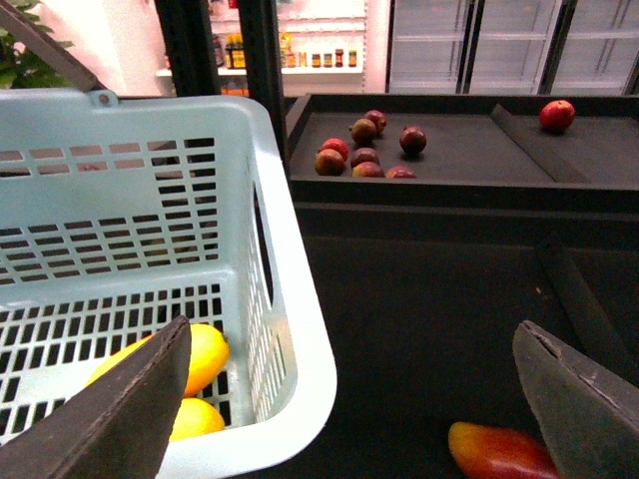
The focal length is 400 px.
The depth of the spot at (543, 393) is 8.9 centimeters.
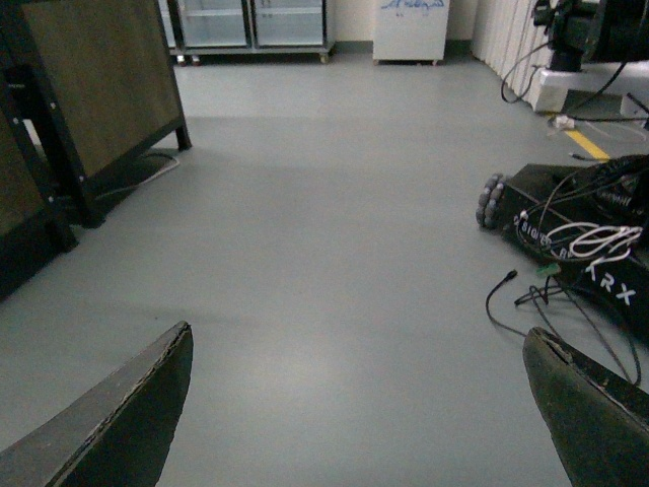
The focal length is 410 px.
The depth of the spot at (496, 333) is 78.4 centimeters.
